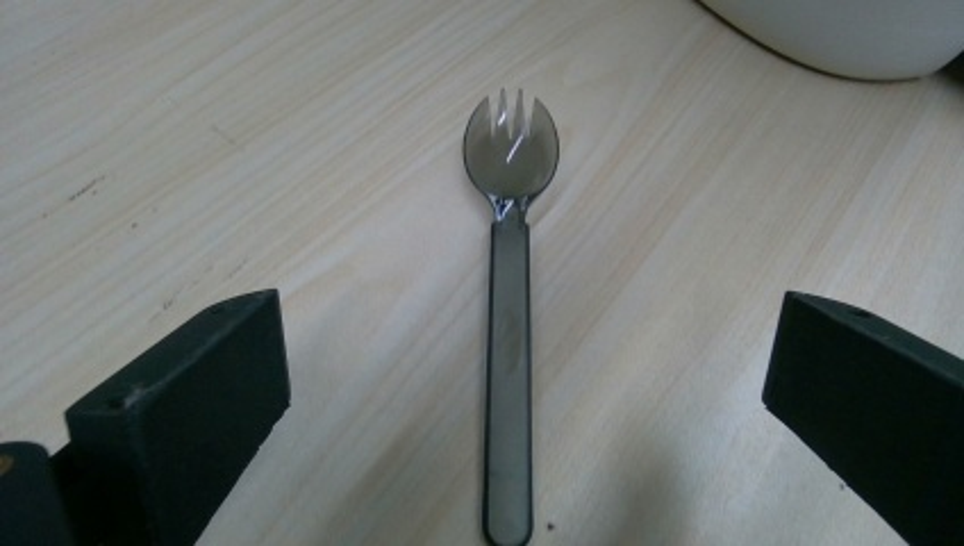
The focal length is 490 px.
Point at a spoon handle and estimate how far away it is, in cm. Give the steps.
Location: (508, 499)
Opposite edges: (487, 377), (528, 377)
Apparent span = 528 − 487 = 41 px
Real span ≈ 1.0 cm
Depth = focal length × real span / apparent span = 490 × 1.0 / 41 = 12.0 cm
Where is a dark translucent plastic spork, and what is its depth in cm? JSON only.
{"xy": [510, 146], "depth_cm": 15.5}
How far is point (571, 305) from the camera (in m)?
0.139
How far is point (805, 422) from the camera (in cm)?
7.7
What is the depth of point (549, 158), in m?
0.156
